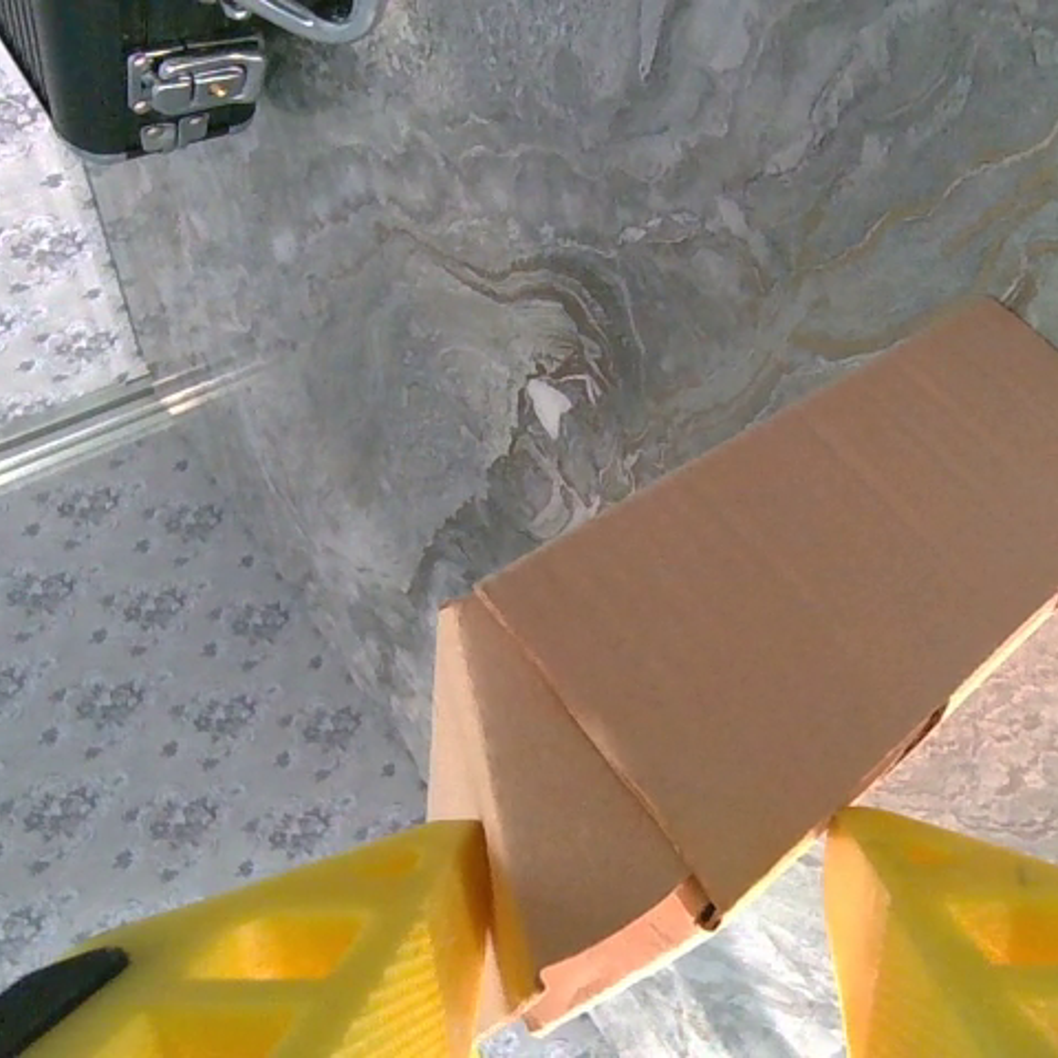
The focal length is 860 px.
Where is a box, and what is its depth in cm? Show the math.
Location: (684, 682)
Opposite edges: (672, 475), (862, 791)
Size in the image = sqrt((862 - 672)^2 + (791 - 475)^2) = 369 px
Physical size: about 4.2 cm
Depth = focal length * physical size / size in the image = 860 * 4.2 / 369 = 9.8 cm
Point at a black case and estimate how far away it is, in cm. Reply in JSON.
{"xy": [71, 45], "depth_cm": 23.3}
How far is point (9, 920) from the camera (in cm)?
61.5
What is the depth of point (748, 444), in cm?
11.2
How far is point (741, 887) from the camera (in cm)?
8.1
